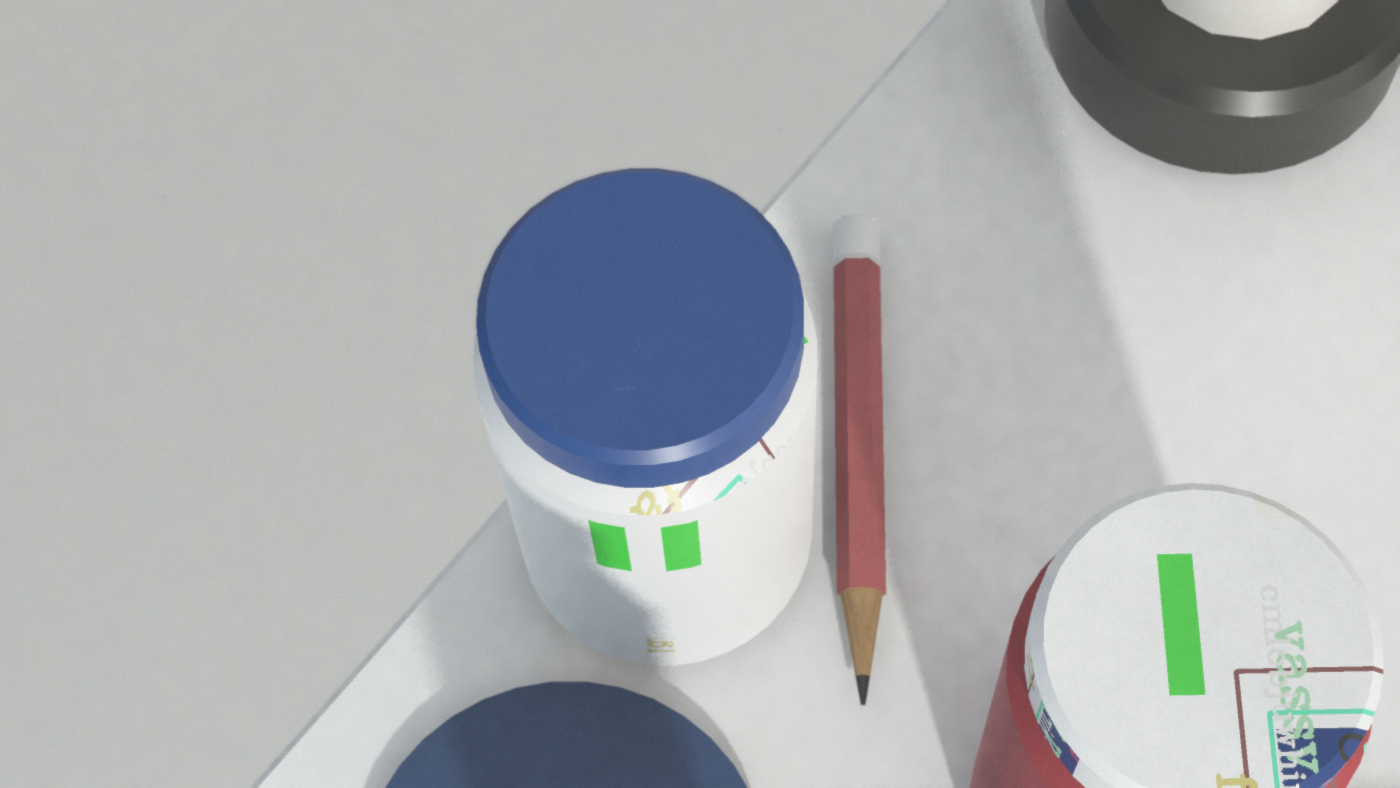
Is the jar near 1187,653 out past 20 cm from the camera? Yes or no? yes
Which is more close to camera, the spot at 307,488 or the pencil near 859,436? the pencil near 859,436
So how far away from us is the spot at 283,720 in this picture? 144.9 cm
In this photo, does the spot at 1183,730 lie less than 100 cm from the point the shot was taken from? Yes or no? yes
